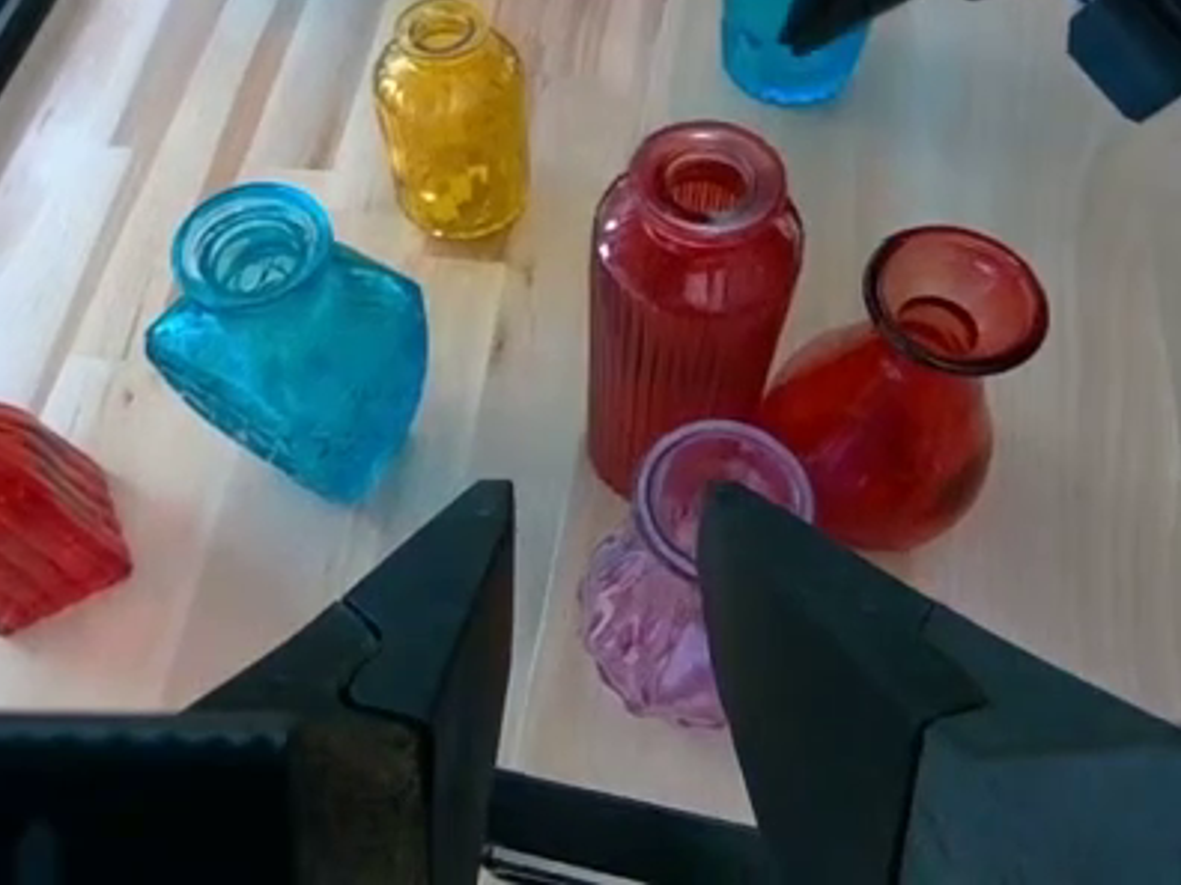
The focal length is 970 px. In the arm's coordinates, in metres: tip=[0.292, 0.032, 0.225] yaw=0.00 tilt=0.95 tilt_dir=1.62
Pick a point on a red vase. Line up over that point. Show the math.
Red vase: pixel (872, 403)
Where the gripper would land: (612, 835)
Error right in the picture ~ 0.073 m
Error up in the picture ~ 0.088 m
Picture right, in the arm's axes = (cos(yaw), sin(yaw)) = (cos(0.00), sin(0.00)) = (1.000, 0.000)
Picture up, in the arm's axes = (-sin(yaw), cos(yaw)) = (0.000, 1.000)
Move = error right * picture right + error up * picture up = 0.073 * (1.000, 0.000) + 0.088 * (0.000, 1.000) = (0.073, 0.088) m
Target = tip + move = (0.292, 0.032) + (0.073, 0.088) = (0.365, 0.120) m
Length of the move = sqrt(0.073**2 + 0.088**2) = 0.114 m
Lined up already (within 0.02 m)? 0.114 >= 0.02, so no
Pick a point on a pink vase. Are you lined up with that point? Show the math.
Pink vase: pixel (639, 600)
Where the gripper would land: (612, 835)
Error right in the picture ~ 0.008 m
Error up in the picture ~ 0.039 m
Picture right, in the arm's axes = (cos(yaw), sin(yaw)) = (cos(0.00), sin(0.00)) = (1.000, 0.000)
Picture up, in the arm's axes = (-sin(yaw), cos(yaw)) = (0.000, 1.000)
Move = error right * picture right + error up * picture up = 0.008 * (1.000, 0.000) + 0.039 * (0.000, 1.000) = (0.008, 0.039) m
Target = tip + move = (0.292, 0.032) + (0.008, 0.039) = (0.300, 0.071) m
Length of the move = sqrt(0.008**2 + 0.039**2) = 0.040 m
Lined up (within 0.02 m)? 0.040 >= 0.02, so no
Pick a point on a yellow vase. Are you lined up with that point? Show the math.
Yellow vase: pixel (448, 75)
Where the gripper would land: (612, 835)
Error right in the picture ~ -0.050 m
Error up in the picture ~ 0.246 m
Picture right, in the arm's axes = (cos(yaw), sin(yaw)) = (cos(0.00), sin(0.00)) = (1.000, 0.000)
Picture up, in the arm's axes = (-sin(yaw), cos(yaw)) = (0.000, 1.000)
Move = error right * picture right + error up * picture up = -0.050 * (1.000, 0.000) + 0.246 * (0.000, 1.000) = (-0.050, 0.246) m
Target = tip + move = (0.292, 0.032) + (-0.050, 0.246) = (0.242, 0.278) m
Length of the move = sqrt((-0.050)**2 + 0.246**2) = 0.251 m
Lined up (within 0.02 m)? 0.251 >= 0.02, so no
